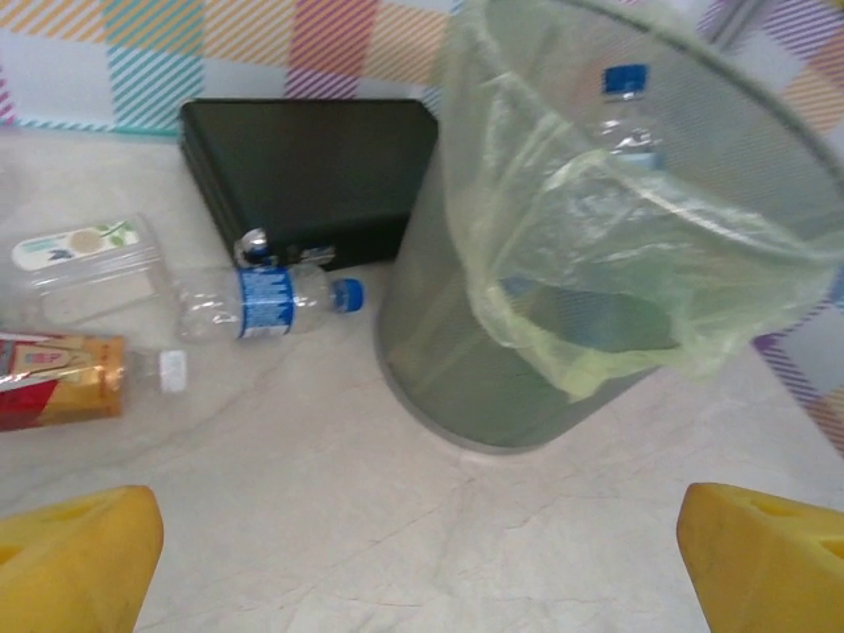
distance camera to the blue-capped bottle at (x=271, y=301) = 0.405 m
forward end effector travel left to the red-labelled bottle at (x=60, y=383) = 0.197 m
the bin at (x=528, y=383) approach-axis distance ahead of gripper = 0.224 m
gripper lateral delta to the red-labelled bottle at (x=60, y=383) = 0.217 m left
axial distance tip to the black case at (x=310, y=172) = 0.436 m
lateral correction for the blue-capped bottle at (x=271, y=301) = 0.112 m left
the black case at (x=310, y=172) side relative to gripper (left/right) = left
